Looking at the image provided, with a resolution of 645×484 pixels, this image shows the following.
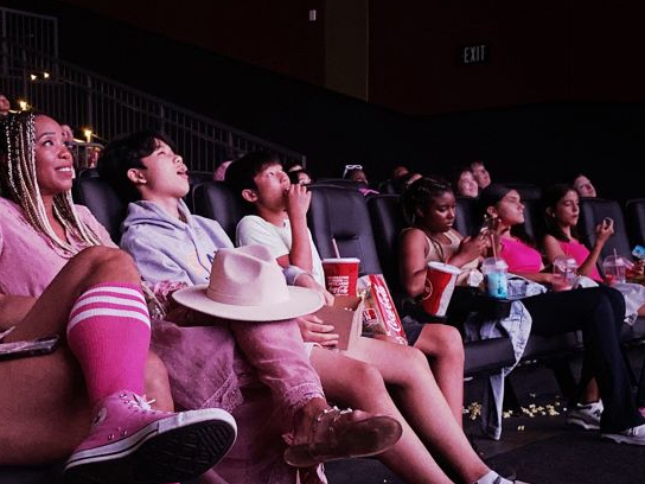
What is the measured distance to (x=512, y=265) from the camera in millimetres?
4032

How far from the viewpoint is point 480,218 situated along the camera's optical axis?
4.13 metres

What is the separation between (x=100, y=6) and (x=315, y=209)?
810 cm

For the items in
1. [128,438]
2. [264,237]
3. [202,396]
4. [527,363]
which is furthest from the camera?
[527,363]

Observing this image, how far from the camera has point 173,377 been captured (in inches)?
74.6

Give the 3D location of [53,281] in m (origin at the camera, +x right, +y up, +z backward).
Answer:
(-0.46, -0.07, -1.65)

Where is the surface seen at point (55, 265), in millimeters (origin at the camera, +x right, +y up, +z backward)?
(-579, -49, -2094)

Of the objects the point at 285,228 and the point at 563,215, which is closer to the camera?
the point at 285,228

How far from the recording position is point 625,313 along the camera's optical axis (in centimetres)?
370

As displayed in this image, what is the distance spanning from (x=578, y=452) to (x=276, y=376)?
1607 mm

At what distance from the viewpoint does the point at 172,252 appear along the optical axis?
236 cm

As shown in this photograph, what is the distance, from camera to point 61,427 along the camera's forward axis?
4.85 feet

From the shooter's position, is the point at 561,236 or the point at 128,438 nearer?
the point at 128,438

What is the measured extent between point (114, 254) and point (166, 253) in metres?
0.73

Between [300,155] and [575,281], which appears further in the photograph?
[300,155]

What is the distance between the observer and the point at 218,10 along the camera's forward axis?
9.78 m

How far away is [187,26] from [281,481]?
8604mm

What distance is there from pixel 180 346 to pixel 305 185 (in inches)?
46.5

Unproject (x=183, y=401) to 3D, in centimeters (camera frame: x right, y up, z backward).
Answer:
(-27, -31, -189)

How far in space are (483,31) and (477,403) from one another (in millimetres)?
5160

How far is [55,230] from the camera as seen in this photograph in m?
2.21

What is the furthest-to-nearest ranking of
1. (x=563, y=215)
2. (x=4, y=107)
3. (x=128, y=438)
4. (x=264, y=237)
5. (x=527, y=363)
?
1. (x=4, y=107)
2. (x=563, y=215)
3. (x=527, y=363)
4. (x=264, y=237)
5. (x=128, y=438)

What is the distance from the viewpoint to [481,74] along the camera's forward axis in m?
8.30
